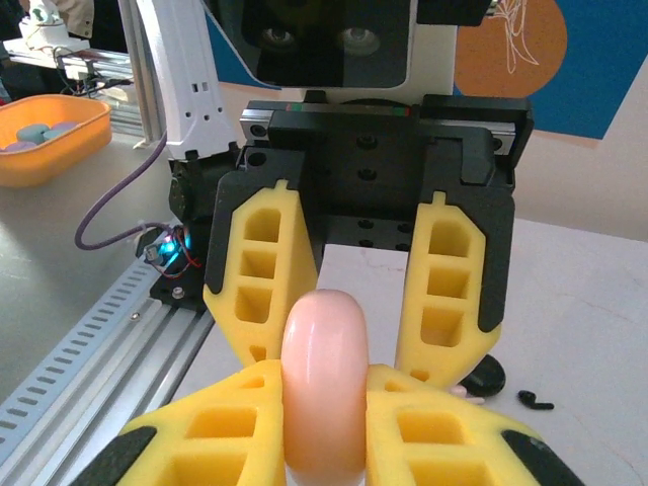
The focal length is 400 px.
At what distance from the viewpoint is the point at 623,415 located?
0.383m

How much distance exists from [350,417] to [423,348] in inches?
1.27

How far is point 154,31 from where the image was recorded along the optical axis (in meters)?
0.361

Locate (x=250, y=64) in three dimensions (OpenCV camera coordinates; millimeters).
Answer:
(-18, -45, 101)

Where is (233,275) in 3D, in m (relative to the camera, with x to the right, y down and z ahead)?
(-0.025, 0.010, 0.114)

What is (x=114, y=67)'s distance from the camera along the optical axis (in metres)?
1.071

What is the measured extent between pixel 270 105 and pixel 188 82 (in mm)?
295

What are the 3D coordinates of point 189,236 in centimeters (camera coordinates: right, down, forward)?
(-15.7, -0.6, 47.6)

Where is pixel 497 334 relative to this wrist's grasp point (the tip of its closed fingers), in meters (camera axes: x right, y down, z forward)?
(0.043, -0.011, 0.006)

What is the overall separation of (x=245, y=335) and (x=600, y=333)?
512 millimetres

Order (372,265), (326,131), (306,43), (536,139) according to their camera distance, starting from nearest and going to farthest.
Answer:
(306,43), (326,131), (372,265), (536,139)

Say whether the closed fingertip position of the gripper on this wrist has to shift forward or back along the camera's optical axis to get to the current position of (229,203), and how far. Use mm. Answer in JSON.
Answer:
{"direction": "forward", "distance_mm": 26}

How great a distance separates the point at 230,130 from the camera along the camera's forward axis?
426mm

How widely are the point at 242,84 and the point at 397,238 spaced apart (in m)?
0.636

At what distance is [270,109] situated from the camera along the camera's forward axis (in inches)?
5.43

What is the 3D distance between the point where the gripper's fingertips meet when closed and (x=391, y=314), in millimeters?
384

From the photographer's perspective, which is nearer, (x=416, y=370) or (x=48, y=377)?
(x=416, y=370)

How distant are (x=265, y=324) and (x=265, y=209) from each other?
34mm

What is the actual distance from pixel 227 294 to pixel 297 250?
0.024 metres

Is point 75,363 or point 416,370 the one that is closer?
point 416,370

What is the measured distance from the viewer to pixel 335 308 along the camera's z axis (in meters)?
0.086

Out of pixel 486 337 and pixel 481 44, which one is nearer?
pixel 486 337

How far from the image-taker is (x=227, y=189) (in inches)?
4.75

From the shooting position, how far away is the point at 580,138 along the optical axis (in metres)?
0.645

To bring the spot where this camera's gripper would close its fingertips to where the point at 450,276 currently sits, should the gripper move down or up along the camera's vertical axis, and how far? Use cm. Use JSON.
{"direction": "up", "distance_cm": 2.5}

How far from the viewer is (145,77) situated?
71.0cm

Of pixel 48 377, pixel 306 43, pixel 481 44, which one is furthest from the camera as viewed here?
pixel 481 44
